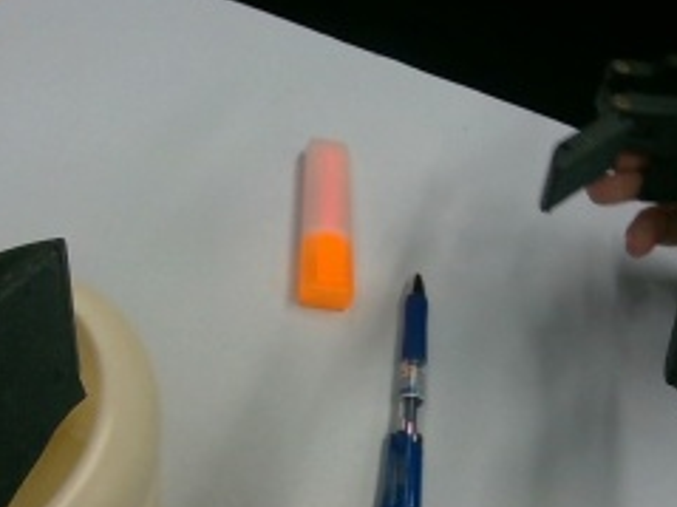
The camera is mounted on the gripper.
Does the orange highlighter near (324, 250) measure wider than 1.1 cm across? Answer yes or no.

Yes

